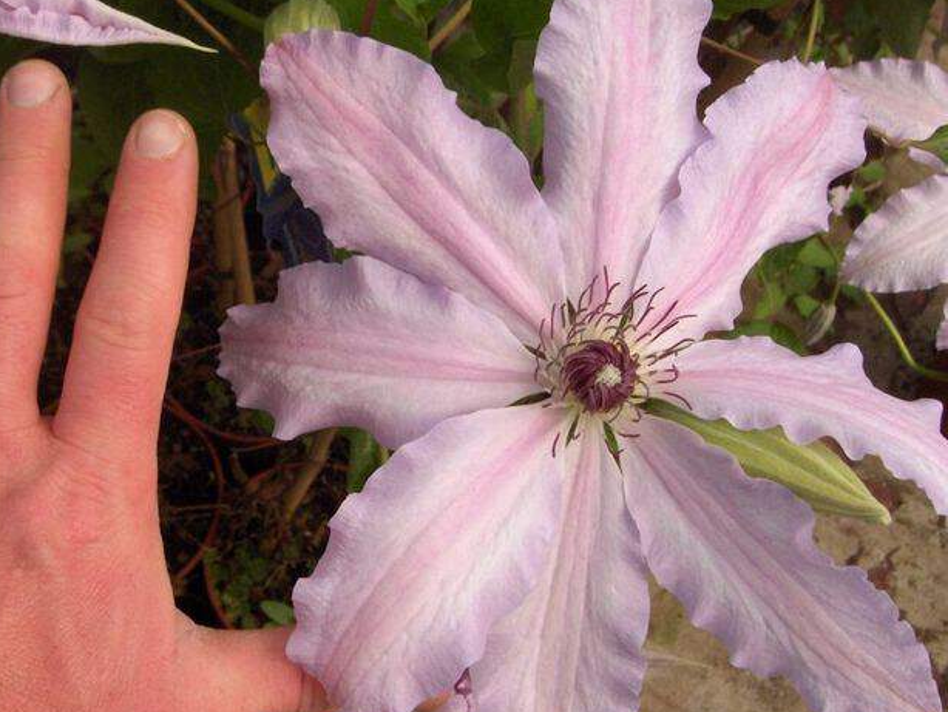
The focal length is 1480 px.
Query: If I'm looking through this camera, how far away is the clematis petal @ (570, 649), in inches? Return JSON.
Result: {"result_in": 11.8}
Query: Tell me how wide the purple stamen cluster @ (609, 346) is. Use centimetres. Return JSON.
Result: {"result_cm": 3.4}
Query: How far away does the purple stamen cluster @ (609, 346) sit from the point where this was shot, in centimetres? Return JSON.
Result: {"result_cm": 30.8}
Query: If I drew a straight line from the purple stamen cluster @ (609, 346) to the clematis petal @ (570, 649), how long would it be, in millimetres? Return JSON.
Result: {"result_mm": 63}
